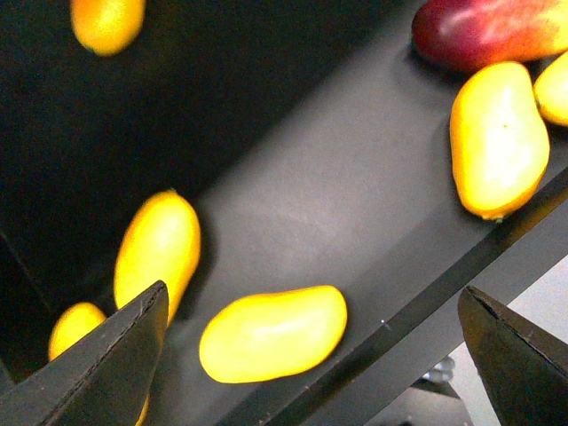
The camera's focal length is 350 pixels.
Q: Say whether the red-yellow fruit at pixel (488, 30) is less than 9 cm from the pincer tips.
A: No.
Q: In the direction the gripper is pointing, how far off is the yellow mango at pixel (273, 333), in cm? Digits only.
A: 8.4
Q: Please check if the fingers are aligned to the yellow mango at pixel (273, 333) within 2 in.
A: No.
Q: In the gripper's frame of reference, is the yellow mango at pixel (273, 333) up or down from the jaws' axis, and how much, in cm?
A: 10.9 down
